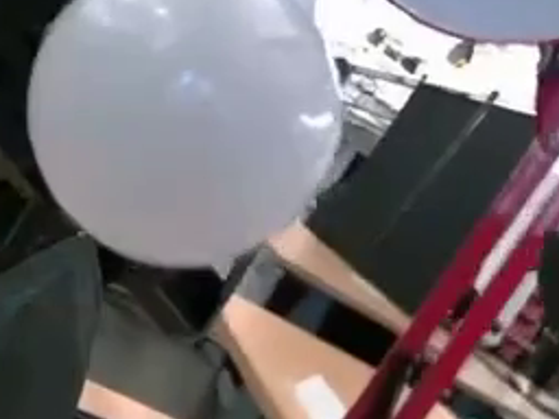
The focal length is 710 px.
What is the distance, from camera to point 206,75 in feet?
0.392

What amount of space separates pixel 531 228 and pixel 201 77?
211 millimetres

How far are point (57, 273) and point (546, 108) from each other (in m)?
0.251

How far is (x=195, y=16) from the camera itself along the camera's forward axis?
12.0cm

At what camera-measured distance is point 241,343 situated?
3.976 ft

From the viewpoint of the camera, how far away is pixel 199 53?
0.392ft

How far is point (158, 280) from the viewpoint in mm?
230

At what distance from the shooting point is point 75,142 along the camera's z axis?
0.408ft

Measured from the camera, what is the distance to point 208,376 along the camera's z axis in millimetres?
3178

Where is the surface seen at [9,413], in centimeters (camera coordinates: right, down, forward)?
(-2.8, 2.1, 7.5)

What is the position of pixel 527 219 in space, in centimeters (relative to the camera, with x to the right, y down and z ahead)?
(10.1, 0.3, 29.6)

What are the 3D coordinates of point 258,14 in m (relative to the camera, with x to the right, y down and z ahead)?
(-0.004, -0.035, 0.123)

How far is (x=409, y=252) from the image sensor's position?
9.406 ft

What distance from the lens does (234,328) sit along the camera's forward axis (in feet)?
4.190

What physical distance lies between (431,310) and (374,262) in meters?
2.698
